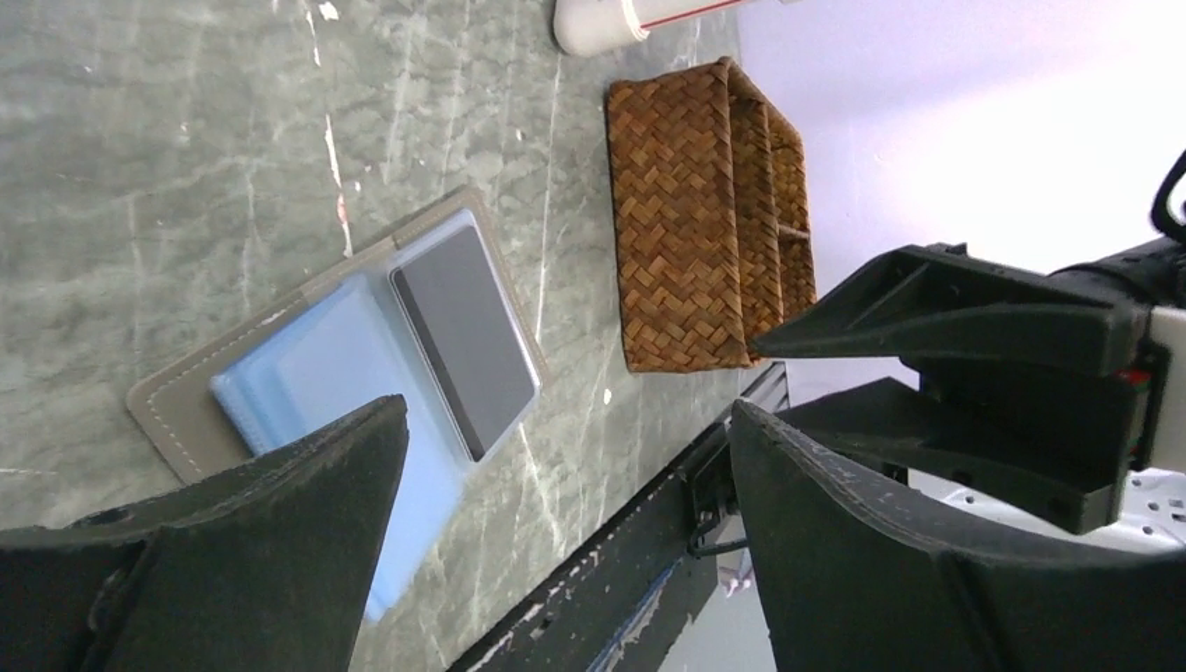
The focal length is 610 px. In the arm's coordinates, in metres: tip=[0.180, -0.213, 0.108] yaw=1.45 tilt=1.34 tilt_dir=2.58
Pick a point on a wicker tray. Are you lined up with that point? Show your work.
Wicker tray: pixel (705, 147)
Going straight down, the gripper lands at: (308, 417)
Error right in the picture ≈ 0.191 m
Error up in the picture ≈ 0.167 m
Picture right, in the arm's axes = (cos(yaw), sin(yaw)) = (cos(1.45), sin(1.45)) = (0.121, 0.993)
Picture up, in the arm's axes = (-sin(yaw), cos(yaw)) = (-0.993, 0.121)
Move = error right × picture right + error up × picture up = 0.191 × (0.121, 0.993) + 0.167 × (-0.993, 0.121) = (-0.143, 0.210) m
Target = tip + move = (0.180, -0.213) + (-0.143, 0.210) = (0.037, -0.003) m
Length of the move = √((-0.143)² + 0.210²) = 0.254 m
Lined up (within 0.02 m)? 0.254 ≥ 0.02, so no
